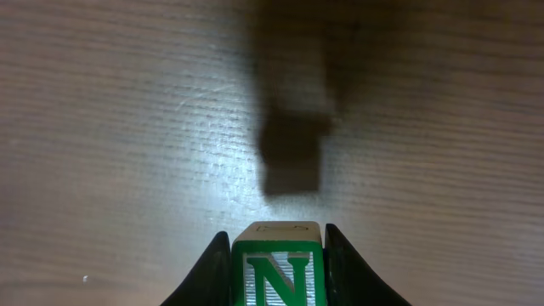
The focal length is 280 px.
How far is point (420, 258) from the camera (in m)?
0.147
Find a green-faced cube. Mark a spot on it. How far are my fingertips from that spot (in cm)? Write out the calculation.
Where the fingertips would meet: at (268, 252), depth ~ 9.5 cm
Green-faced cube: at (278, 276), depth ~ 7.8 cm
Forward = object depth - fingertip depth = 7.8 - 9.5 = -1.7 cm
Right of the fingertips ~ 0.3 cm
Down from the fingertips ~ 0.1 cm
Distance = sqrt(forward**2 + right**2 + down**2) = sqrt((-1.7)**2 + 0.3**2 + 0.1**2) = 1.7 cm
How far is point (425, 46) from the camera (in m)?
0.098
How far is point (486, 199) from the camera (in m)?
0.127
